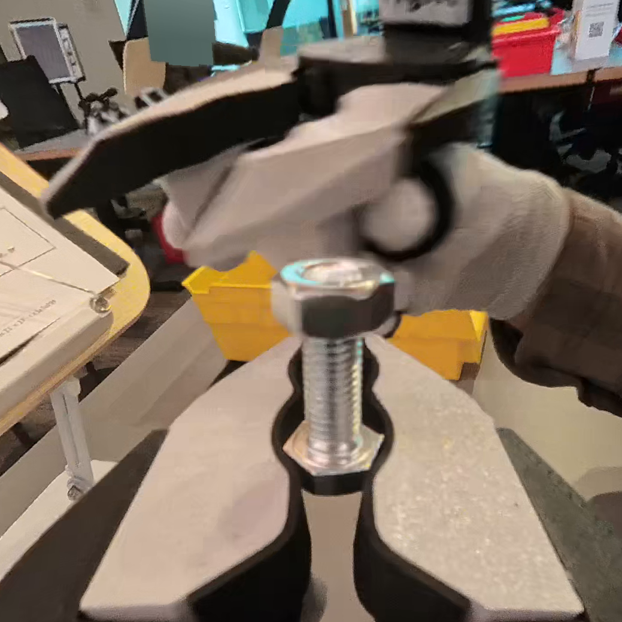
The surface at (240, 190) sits 113 mm from the camera.
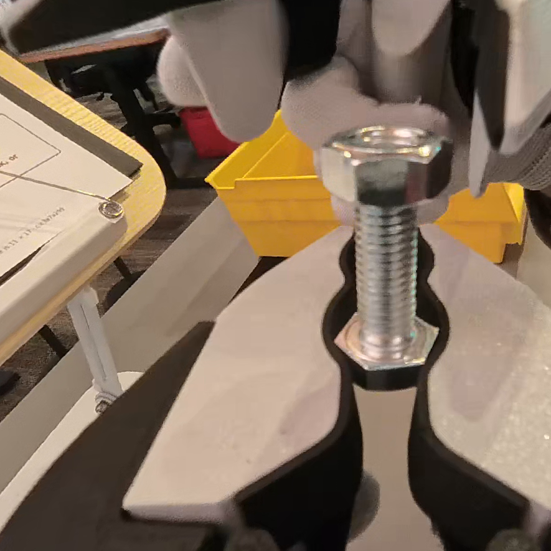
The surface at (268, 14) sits 152 mm from the camera.
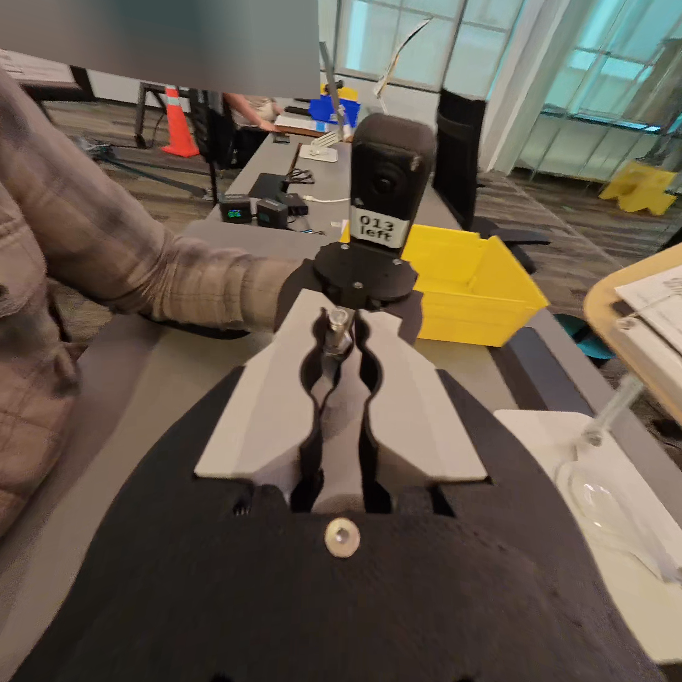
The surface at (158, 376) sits 352 mm from the camera.
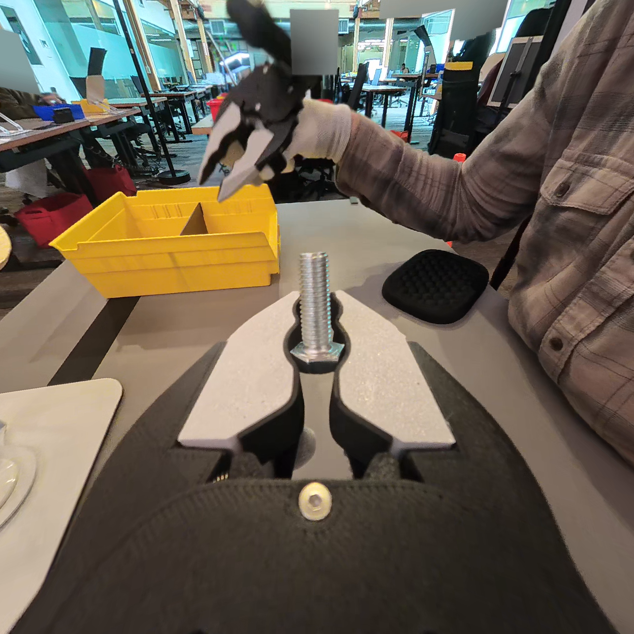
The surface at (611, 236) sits 217 mm from the camera.
